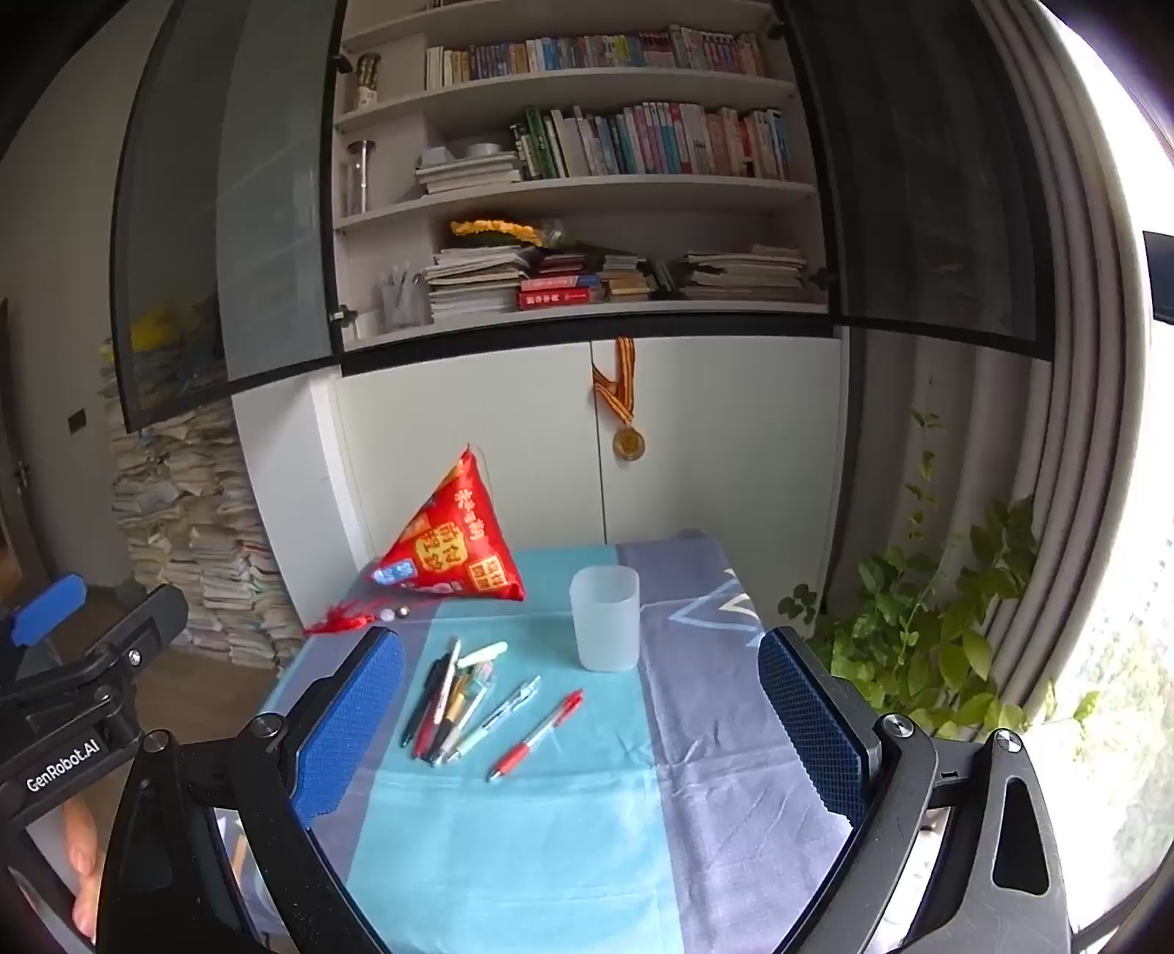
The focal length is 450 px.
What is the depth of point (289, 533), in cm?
85.8
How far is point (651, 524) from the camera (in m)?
0.930
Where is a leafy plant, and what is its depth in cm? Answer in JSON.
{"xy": [915, 650], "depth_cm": 51.4}
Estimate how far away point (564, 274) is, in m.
0.827
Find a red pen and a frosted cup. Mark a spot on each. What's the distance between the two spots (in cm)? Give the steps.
Red pen: pixel (572, 700), depth ~ 41.7 cm
Frosted cup: pixel (601, 643), depth ~ 44.1 cm
Difference in the image plane ~ 6.0 cm
Depth difference = 44.1 - 41.7 = 2.4 cm
Total distance = sqrt(difference in the image plane**2 + depth difference**2) = sqrt(6.0**2 + 2.4**2) = 6.5 cm
